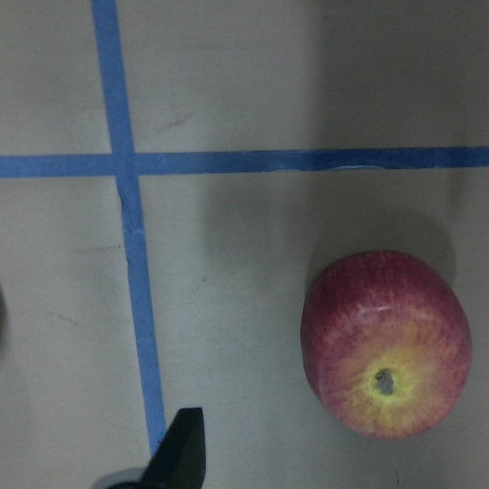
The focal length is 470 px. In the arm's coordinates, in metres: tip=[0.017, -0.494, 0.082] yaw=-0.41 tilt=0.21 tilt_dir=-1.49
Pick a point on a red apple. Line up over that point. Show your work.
Red apple: at (385, 336)
Spot straight below the gripper: (332, 368)
Error right in the picture ≈ 0.020 m
Error up in the picture ≈ 0.013 m
Picture right, in the arm's axes = (cos(yaw), sin(yaw)) = (cos(-0.41), sin(-0.41)) = (0.917, -0.399)
Picture up, in the arm's axes = (-sin(yaw), cos(yaw)) = (0.399, 0.917)
Move = error right * picture right + error up * picture up = 0.020 * (0.917, -0.399) + 0.013 * (0.399, 0.917) = (0.024, 0.004) m
Target = tip + move = (0.017, -0.494) + (0.024, 0.004) = (0.041, -0.490) m
Length of the move = sqrt(0.024^2 + 0.004^2) = 0.024 m
Lined up before moving (within 0.02 m)? 0.024 >= 0.02, so no
